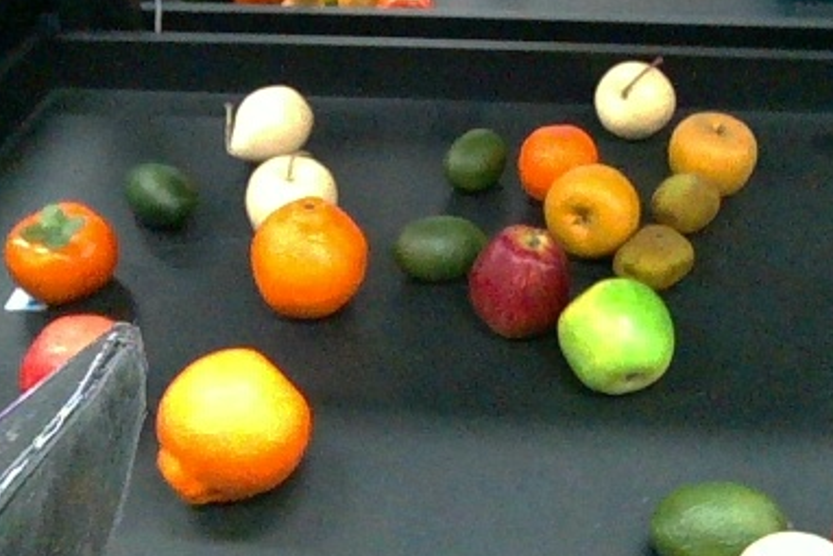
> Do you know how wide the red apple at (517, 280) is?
Just about 0.079 m.
